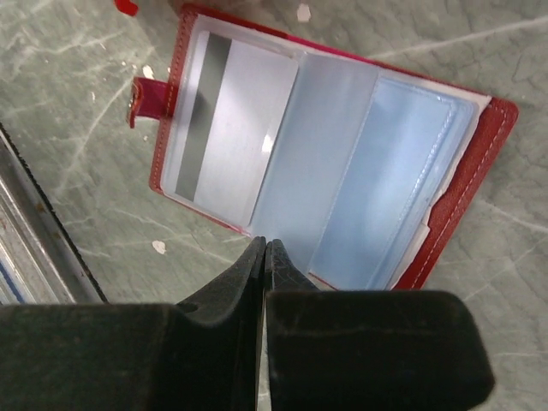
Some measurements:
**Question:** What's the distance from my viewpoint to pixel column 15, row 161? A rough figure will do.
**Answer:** 10 in

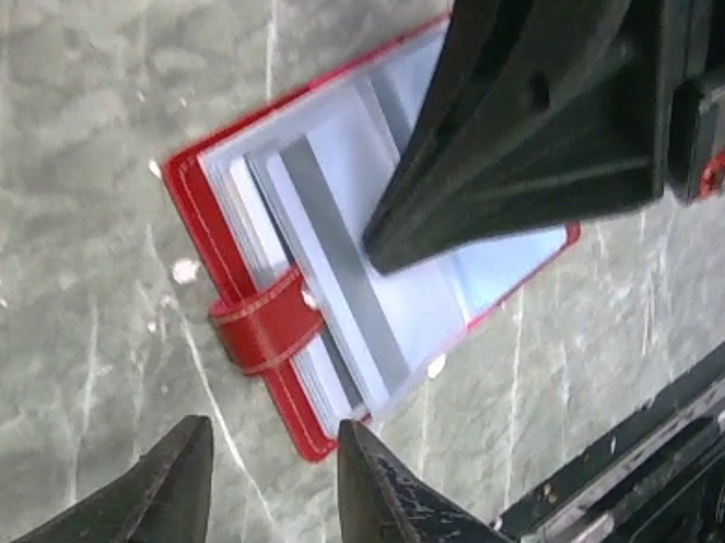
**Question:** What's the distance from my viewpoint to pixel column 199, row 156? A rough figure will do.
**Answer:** 8 in

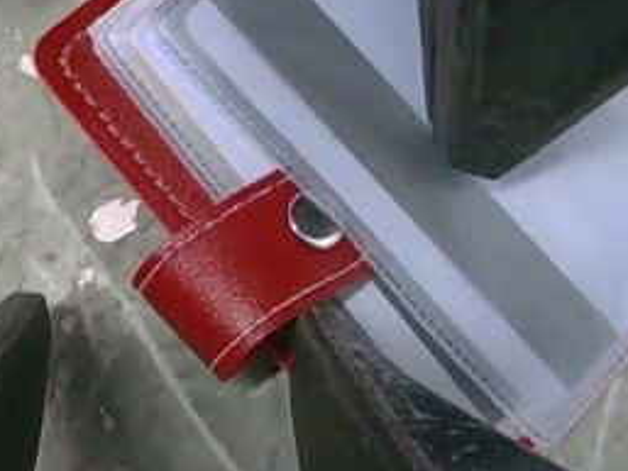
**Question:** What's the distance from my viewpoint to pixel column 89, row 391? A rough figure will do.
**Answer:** 6 in

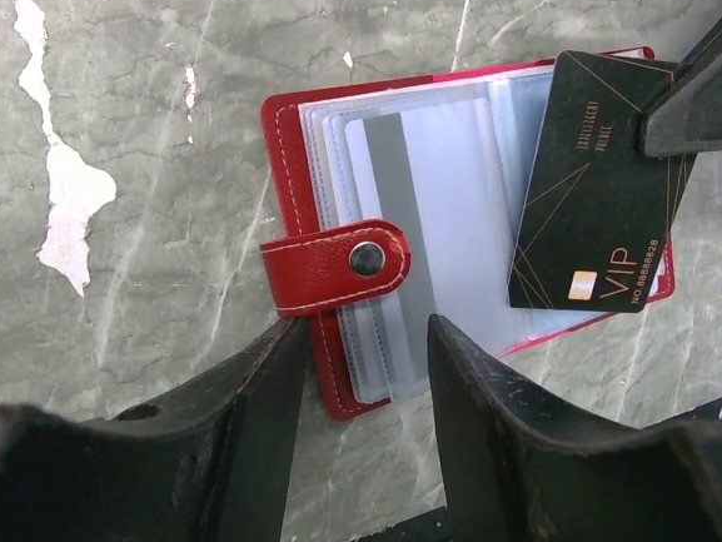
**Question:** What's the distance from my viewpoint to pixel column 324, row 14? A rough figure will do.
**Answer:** 6 in

